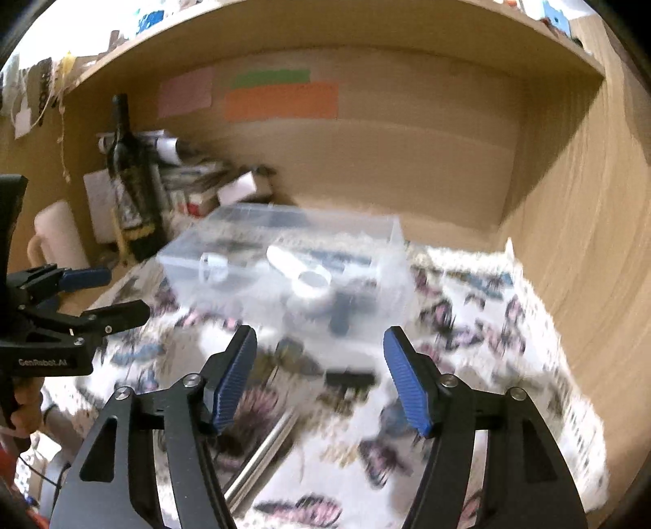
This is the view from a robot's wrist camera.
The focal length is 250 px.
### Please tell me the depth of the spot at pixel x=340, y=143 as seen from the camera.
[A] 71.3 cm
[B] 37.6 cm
[B]

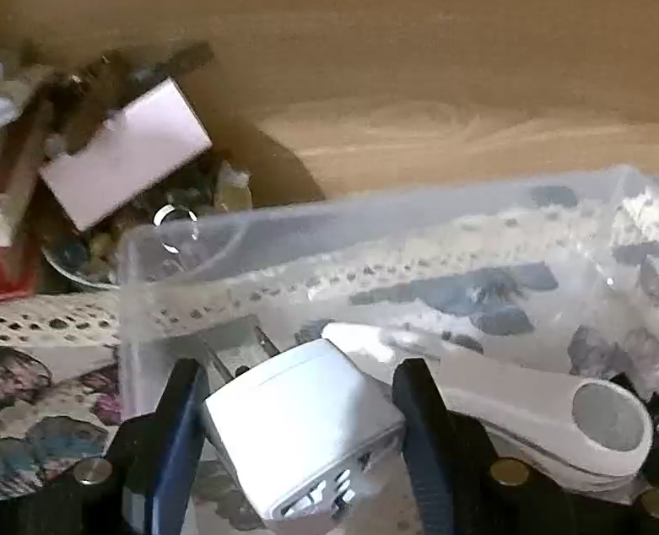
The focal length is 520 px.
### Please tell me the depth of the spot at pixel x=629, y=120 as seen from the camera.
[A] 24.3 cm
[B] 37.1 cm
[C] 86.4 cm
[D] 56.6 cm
[B]

